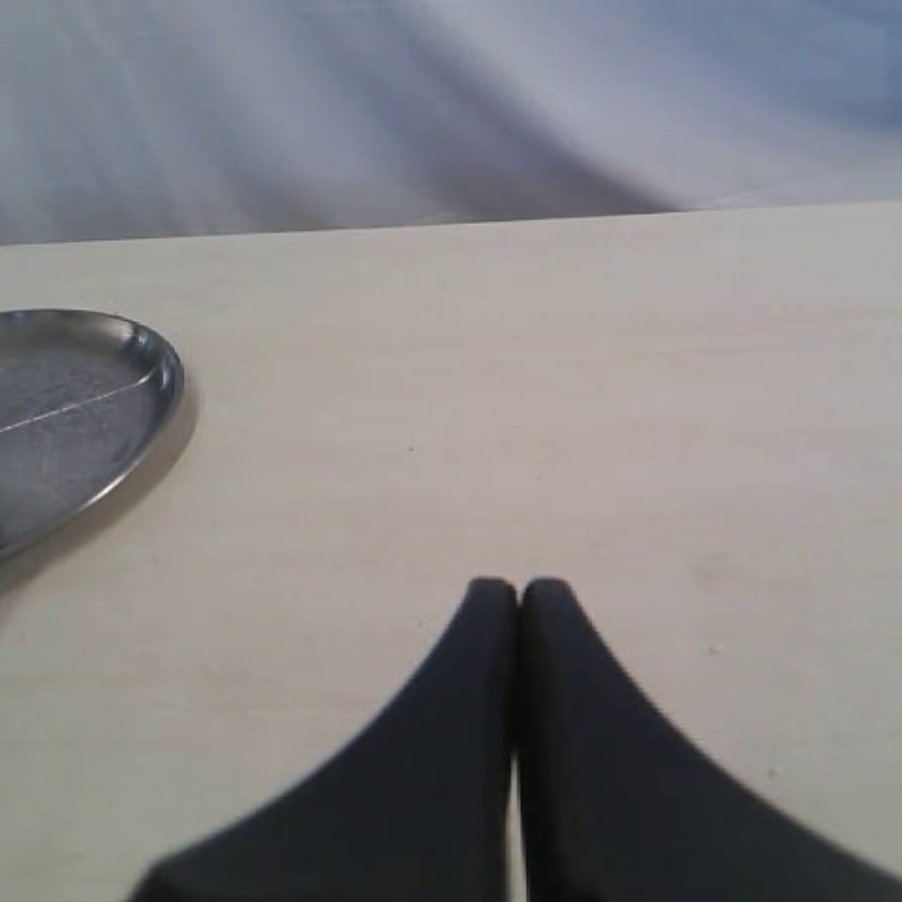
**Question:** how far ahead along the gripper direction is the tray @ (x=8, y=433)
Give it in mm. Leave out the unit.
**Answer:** 323

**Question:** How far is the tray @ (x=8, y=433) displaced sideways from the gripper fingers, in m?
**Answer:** left: 0.233

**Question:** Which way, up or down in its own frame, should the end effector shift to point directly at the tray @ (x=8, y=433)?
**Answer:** down

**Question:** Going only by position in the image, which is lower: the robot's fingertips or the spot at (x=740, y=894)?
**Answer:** the spot at (x=740, y=894)

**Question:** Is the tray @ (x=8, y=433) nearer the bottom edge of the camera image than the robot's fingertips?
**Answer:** no

